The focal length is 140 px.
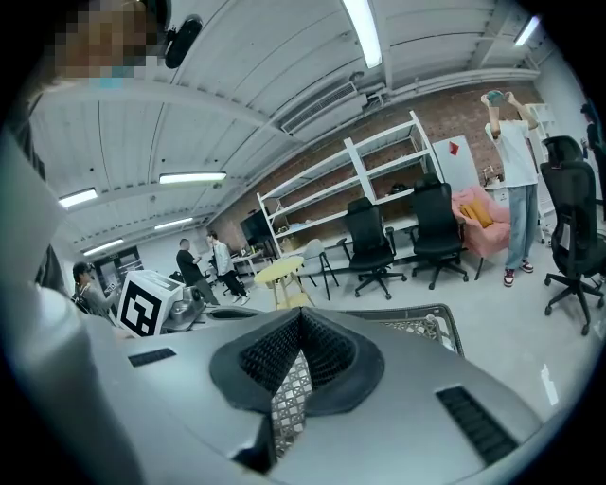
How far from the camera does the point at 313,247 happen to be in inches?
77.87

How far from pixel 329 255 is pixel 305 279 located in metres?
0.653

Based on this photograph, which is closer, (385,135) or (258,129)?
(385,135)

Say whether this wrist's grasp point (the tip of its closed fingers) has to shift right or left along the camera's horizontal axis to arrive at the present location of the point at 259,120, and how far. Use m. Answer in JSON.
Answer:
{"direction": "left", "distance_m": 0.583}

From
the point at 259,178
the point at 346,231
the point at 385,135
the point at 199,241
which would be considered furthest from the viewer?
the point at 199,241

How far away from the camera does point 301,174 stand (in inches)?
81.17

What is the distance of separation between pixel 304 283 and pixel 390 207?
1905mm

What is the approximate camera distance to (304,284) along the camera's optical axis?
2328 mm

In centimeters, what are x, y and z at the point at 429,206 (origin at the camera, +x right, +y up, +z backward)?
(137.7, 38.1, -126.9)

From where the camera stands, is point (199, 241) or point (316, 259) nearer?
point (316, 259)

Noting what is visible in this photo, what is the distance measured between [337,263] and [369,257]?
850 mm

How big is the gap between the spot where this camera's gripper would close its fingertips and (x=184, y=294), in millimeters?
143

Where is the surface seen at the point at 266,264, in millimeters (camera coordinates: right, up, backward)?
(-1027, -652, -3741)

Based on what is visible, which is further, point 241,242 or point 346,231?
point 241,242

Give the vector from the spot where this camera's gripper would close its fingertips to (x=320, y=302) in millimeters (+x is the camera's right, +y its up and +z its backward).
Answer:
(201, -717, -1578)

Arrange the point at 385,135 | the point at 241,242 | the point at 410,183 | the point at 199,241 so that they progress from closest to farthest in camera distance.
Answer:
the point at 385,135, the point at 410,183, the point at 241,242, the point at 199,241

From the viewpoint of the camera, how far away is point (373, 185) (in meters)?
2.115

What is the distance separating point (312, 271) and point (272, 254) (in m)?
1.912

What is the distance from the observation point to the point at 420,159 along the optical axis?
1573 millimetres

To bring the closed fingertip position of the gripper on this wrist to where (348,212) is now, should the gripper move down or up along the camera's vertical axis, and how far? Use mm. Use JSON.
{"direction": "up", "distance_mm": 412}

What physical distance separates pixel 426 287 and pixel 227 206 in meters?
4.933

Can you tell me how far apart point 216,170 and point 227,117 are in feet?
4.459

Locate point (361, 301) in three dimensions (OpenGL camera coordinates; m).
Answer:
(0.610, -0.663, -1.424)

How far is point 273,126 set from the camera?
1.746 metres

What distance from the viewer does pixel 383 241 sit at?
63.58 inches

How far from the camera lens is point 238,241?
4400 mm

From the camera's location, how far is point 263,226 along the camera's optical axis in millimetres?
3081
